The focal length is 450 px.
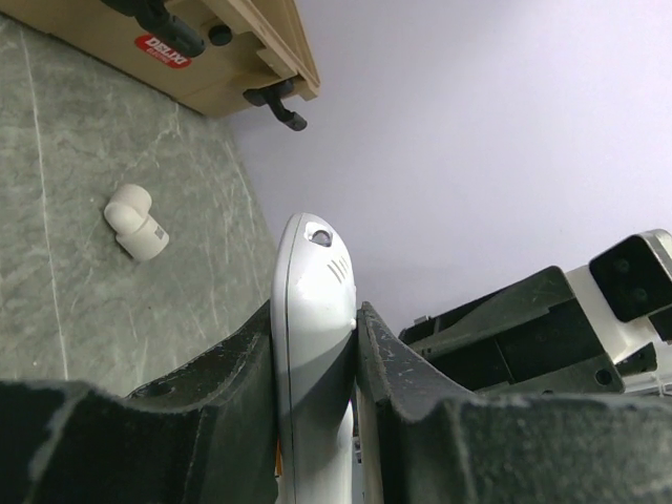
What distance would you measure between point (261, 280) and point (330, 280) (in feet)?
1.94

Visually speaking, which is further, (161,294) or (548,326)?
(161,294)

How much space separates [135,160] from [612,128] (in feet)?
2.22

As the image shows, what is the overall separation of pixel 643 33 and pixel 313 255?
0.77 meters

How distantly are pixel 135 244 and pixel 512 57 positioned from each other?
604 millimetres

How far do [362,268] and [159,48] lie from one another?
0.47 metres

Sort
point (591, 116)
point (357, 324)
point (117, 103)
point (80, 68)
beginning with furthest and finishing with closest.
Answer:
point (591, 116) → point (117, 103) → point (80, 68) → point (357, 324)

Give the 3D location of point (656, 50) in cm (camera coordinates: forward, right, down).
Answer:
(65.5, 47.2, -29.5)

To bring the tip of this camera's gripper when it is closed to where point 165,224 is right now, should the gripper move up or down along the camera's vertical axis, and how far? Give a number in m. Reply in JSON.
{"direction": "up", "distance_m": 0.049}

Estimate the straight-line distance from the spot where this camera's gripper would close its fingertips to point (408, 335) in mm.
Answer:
151

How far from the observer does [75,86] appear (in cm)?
42.9

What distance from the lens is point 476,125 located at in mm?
717

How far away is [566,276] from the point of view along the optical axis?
0.26 metres

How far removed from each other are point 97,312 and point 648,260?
1.277 ft

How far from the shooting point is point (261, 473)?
98mm

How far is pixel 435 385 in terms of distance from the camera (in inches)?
3.16

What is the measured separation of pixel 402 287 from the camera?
79.6cm

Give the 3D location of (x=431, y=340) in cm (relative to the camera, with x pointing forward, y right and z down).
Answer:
(23.6, 5.0, 4.6)

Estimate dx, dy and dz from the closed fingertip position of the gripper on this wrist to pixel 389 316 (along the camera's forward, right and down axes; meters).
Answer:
(0.664, 0.100, 0.098)

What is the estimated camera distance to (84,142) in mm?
418

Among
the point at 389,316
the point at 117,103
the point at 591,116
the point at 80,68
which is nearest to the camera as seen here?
the point at 80,68

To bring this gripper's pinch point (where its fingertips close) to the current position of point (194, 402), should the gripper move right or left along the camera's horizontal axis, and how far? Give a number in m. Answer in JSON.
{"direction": "left", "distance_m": 0.017}

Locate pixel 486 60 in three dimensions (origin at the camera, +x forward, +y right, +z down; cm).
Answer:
(69.4, 23.3, -29.5)

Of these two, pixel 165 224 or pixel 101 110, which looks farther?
pixel 165 224

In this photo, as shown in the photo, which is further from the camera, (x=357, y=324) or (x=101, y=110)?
(x=101, y=110)

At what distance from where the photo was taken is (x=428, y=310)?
0.80 metres

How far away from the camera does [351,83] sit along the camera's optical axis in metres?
0.74
